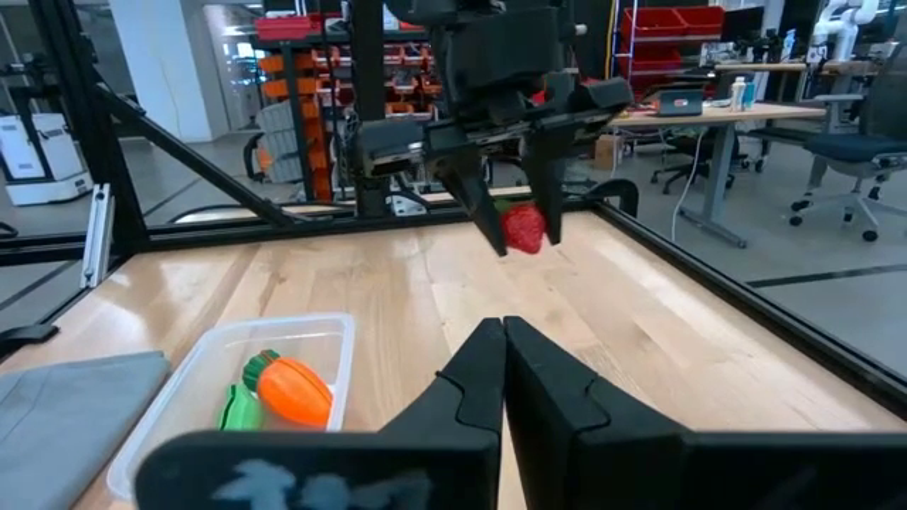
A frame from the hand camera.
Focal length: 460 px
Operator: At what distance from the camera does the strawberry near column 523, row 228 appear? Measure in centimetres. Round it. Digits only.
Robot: 30
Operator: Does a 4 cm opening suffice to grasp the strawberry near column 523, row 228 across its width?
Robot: Yes.
